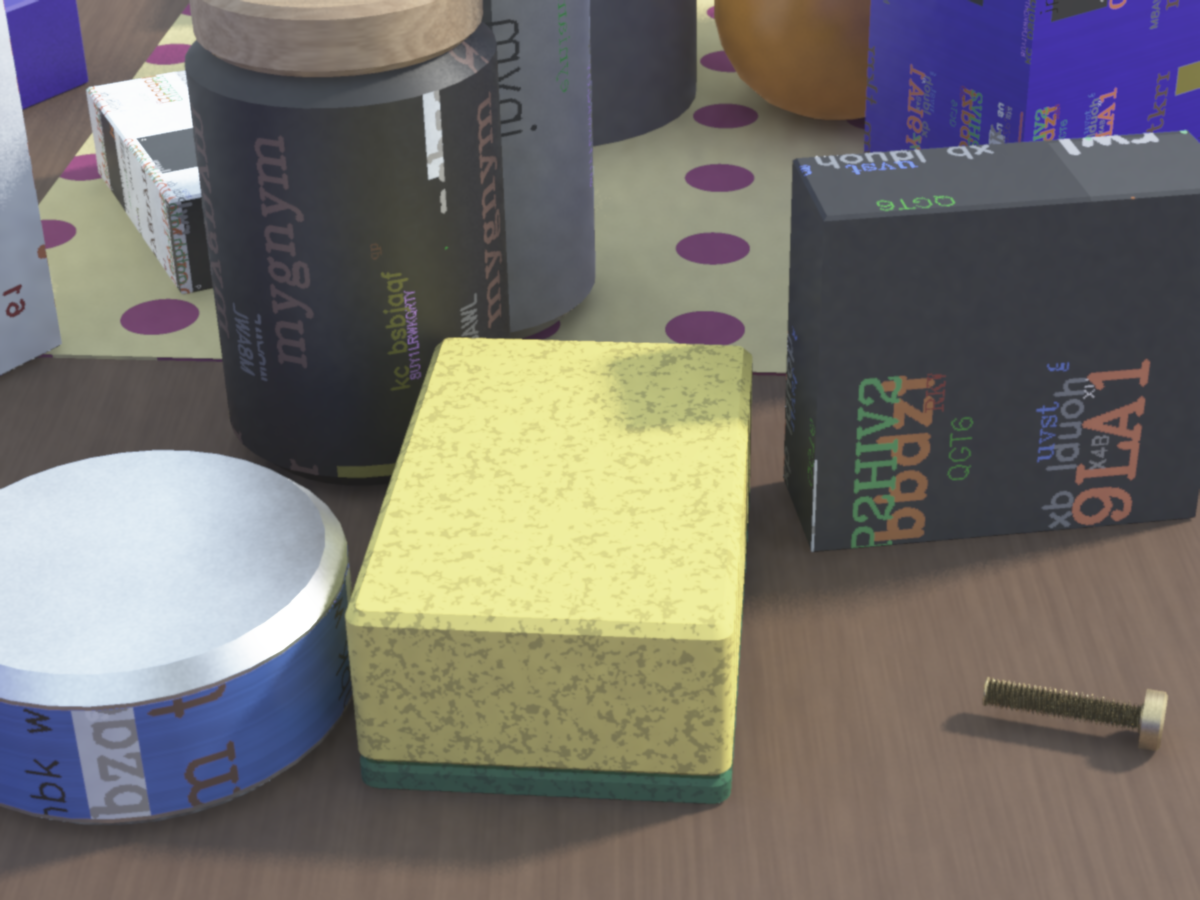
Query: what's the real distance the box at [993, 339] to the can at [164, 634]
(Unit: mm) Just the number.
Result: 181
Query: How far into the scene is the can at [164, 634], counting from the camera (mm)? Just the number.
Result: 387
Query: Quick one: the bolt at [1083, 708] nearer the lens than the surface at [885, 144]?
Result: yes
Query: Tell me the distance from the viewpoint to the sponge at [560, 575]. (Unit: mm) Just the number.
Result: 391
